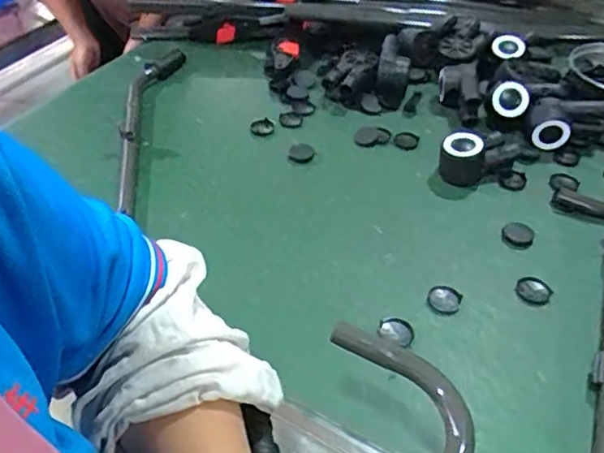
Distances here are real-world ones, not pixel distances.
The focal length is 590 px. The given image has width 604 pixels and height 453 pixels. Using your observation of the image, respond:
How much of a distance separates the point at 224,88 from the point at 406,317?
0.499 metres

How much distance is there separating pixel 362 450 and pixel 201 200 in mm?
372

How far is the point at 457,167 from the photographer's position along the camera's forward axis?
2.571 ft

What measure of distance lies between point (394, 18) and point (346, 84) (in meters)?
0.226

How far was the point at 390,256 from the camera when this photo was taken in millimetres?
692

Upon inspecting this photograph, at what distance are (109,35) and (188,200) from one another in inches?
35.28

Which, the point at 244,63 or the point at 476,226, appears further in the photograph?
the point at 244,63

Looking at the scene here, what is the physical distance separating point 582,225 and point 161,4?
31.78 inches

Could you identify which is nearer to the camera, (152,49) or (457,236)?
(457,236)

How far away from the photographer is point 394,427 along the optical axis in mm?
535

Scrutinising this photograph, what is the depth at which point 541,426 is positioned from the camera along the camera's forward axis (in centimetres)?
53.5

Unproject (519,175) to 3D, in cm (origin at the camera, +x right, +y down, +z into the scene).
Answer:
(28.9, -6.7, 79.5)

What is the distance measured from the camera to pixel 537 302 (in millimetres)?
650

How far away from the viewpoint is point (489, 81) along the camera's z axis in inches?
35.63

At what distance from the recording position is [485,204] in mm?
764

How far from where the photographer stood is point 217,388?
1.027 feet

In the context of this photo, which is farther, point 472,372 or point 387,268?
point 387,268

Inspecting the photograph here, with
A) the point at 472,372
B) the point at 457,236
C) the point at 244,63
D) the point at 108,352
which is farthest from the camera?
the point at 244,63

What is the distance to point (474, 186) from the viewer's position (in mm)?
778

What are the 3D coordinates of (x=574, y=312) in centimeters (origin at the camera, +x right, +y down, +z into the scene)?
(28.9, 9.1, 63.7)

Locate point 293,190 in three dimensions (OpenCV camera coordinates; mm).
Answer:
(-11, -47, 776)

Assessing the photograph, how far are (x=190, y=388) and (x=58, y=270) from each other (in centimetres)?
9.4

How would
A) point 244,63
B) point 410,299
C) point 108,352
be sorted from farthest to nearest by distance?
point 244,63, point 410,299, point 108,352
